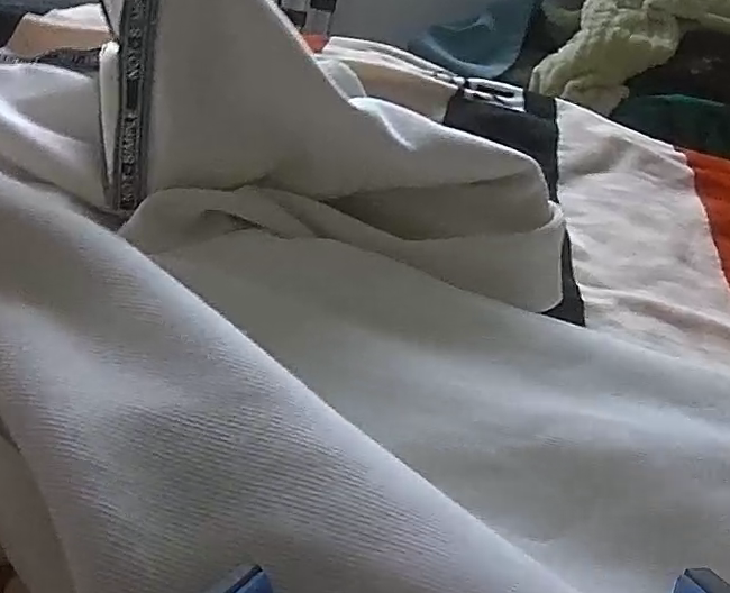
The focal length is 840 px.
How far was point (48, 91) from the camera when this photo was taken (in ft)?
1.477

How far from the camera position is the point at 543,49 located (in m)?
1.597

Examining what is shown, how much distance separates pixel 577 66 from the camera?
1.381m

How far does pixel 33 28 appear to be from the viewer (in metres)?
0.556

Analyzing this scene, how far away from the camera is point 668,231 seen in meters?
0.572
